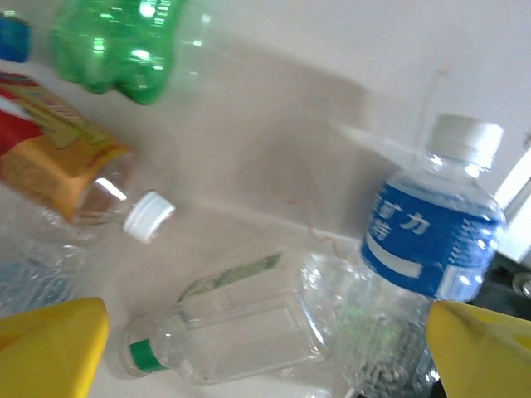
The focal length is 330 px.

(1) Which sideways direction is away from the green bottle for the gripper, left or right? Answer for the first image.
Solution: right
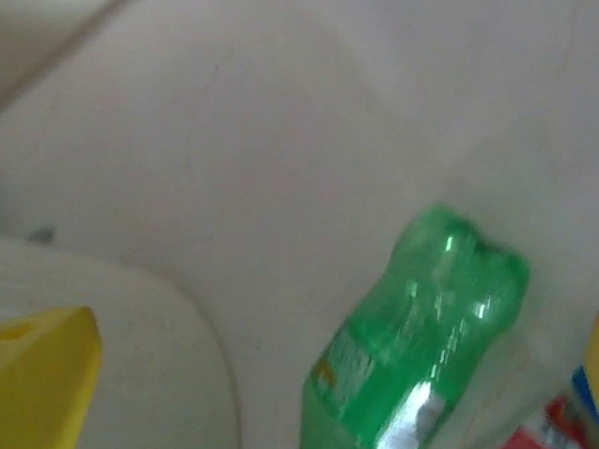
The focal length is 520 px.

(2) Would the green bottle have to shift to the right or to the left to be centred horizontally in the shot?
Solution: left
